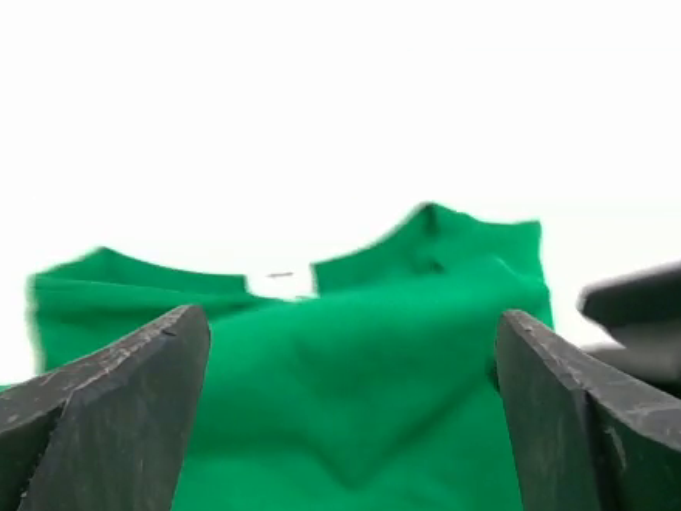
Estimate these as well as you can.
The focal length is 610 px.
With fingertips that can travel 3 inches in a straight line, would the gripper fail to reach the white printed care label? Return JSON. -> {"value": true}
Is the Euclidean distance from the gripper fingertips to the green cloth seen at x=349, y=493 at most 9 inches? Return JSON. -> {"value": true}
